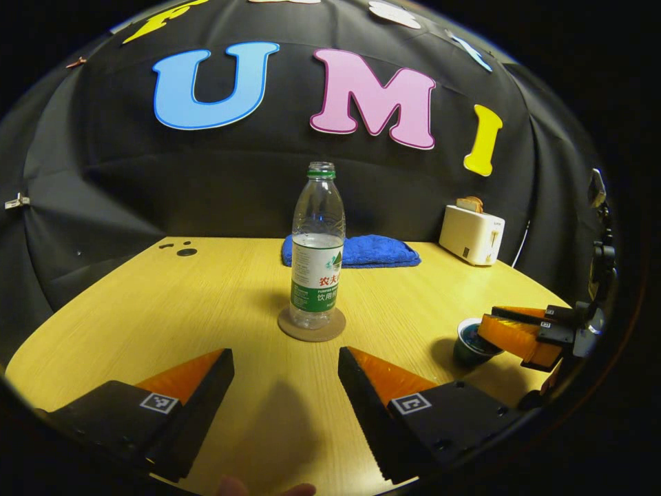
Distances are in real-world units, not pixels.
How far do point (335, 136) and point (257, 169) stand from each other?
0.704 ft

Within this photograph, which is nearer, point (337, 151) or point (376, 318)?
point (376, 318)

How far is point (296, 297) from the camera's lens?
0.271 metres

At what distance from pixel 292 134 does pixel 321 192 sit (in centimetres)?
34.3

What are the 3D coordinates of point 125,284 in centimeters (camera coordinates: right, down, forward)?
(-40.8, 8.3, 30.2)

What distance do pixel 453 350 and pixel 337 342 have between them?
17.2cm

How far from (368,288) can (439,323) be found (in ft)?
0.517

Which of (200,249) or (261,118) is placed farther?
(200,249)

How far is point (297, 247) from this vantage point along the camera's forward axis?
24.8cm

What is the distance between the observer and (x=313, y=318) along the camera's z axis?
277mm

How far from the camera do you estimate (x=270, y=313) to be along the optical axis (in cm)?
31.3

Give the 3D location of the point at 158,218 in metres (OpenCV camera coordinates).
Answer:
(-0.494, -0.103, 0.502)

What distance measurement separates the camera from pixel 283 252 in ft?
1.658

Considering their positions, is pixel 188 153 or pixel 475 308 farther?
pixel 188 153

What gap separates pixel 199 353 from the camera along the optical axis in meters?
0.208

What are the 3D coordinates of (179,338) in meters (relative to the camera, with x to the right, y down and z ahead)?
(-0.194, 0.138, 0.222)

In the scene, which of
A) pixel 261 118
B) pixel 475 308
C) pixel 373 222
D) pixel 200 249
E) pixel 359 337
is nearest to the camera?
pixel 359 337

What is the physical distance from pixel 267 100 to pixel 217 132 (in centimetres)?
15.2

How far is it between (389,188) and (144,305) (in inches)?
24.95

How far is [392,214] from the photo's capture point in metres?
0.618

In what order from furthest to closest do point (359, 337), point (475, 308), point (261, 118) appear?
point (261, 118) → point (475, 308) → point (359, 337)

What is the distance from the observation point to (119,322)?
20.5 centimetres

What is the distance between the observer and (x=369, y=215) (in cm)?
60.3
